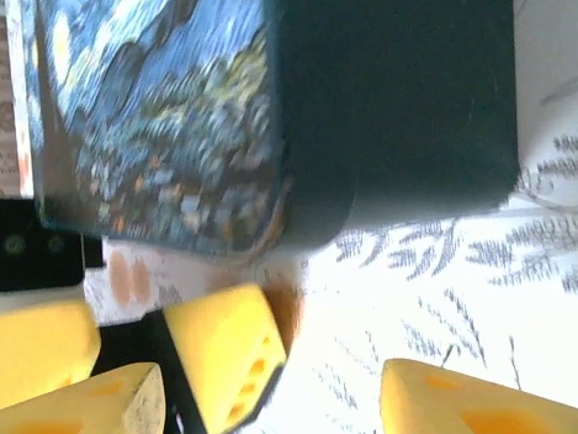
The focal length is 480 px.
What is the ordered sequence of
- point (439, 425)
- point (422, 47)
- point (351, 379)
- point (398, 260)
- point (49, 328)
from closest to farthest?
point (439, 425)
point (422, 47)
point (49, 328)
point (398, 260)
point (351, 379)

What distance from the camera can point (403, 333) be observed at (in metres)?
0.149

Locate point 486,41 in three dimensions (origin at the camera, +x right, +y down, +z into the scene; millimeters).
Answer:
(42, -38, 104)

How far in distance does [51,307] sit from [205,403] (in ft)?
0.277

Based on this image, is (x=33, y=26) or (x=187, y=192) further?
(x=33, y=26)

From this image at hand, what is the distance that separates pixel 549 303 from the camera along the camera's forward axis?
115 mm

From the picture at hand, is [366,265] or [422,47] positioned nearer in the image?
[422,47]

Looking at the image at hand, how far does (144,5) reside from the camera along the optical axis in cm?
9.9

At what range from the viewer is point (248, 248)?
0.254ft

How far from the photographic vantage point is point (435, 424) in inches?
2.69

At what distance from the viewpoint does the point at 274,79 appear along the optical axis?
0.225ft

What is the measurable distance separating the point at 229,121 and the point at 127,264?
0.274 metres

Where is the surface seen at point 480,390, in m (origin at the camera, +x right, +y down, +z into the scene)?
(0.030, 0.027, 0.078)

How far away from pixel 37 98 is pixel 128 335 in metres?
0.107

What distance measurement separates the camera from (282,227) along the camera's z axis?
7.2 cm

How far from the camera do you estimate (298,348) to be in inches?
7.46

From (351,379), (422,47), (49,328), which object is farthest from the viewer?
(351,379)

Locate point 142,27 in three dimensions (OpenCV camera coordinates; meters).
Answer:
(-0.032, -0.041, 0.101)

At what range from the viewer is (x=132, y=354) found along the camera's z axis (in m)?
0.205

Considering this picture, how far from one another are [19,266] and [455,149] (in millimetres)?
178

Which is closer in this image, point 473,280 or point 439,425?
point 439,425

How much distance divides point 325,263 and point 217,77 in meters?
0.105
